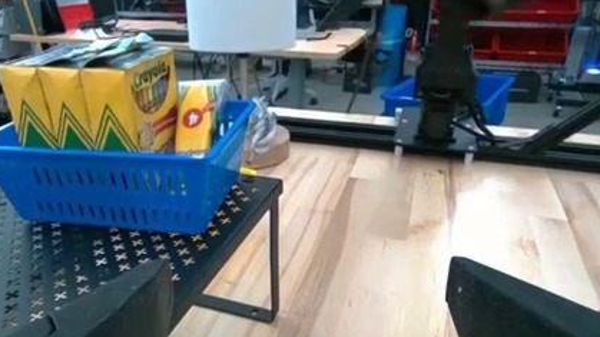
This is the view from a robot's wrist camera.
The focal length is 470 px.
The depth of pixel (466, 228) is 55 centimetres.
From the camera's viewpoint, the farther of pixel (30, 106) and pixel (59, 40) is pixel (59, 40).
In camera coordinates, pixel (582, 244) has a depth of 53 centimetres.
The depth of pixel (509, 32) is 378 centimetres.
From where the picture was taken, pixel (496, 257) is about 50 centimetres away.
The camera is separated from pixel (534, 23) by 368 centimetres.
